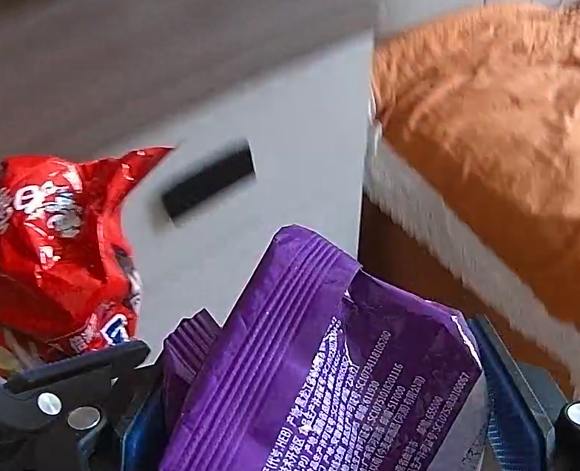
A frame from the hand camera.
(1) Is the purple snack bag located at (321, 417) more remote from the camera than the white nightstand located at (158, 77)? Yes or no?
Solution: No
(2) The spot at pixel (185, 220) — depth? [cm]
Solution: 34.2 cm
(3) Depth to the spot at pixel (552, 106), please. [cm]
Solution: 63.1 cm
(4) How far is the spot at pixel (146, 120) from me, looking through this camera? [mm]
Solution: 244 mm
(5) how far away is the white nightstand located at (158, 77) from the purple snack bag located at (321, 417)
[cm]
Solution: 23.7 cm
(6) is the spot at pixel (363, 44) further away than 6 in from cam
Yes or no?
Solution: Yes
